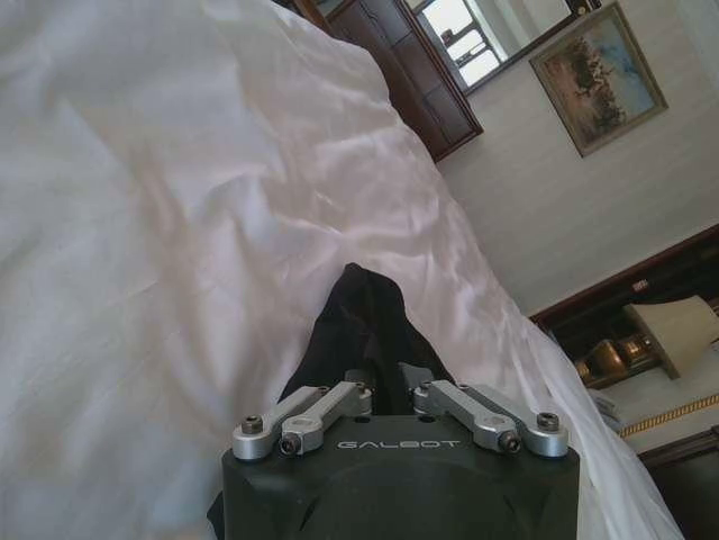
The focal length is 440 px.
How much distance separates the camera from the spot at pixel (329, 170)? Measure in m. Looks like 0.513 metres.
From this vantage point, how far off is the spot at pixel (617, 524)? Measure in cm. Its depth is about 79.5 centimetres.
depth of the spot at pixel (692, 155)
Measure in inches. Approximately 122.3 inches.
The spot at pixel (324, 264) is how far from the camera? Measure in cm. It's about 34.0 centimetres away.
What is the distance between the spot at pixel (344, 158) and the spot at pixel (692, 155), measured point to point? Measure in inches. That's roughly 138.9 inches.
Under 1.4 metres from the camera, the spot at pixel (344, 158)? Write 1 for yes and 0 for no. 1
